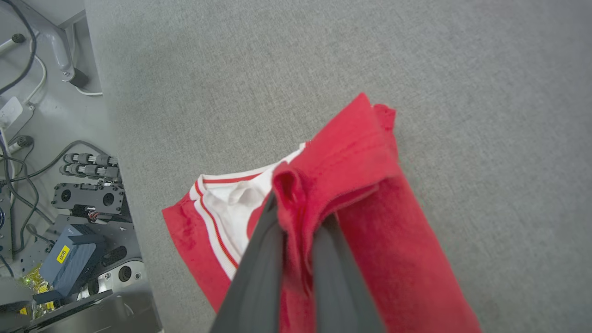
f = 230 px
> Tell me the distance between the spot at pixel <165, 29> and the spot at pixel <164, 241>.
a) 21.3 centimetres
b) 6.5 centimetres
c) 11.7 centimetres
a) 21.3 centimetres
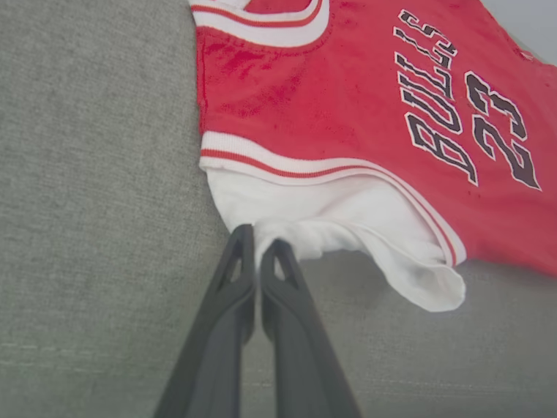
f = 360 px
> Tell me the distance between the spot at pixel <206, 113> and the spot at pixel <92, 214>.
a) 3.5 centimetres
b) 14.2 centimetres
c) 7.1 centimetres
c) 7.1 centimetres
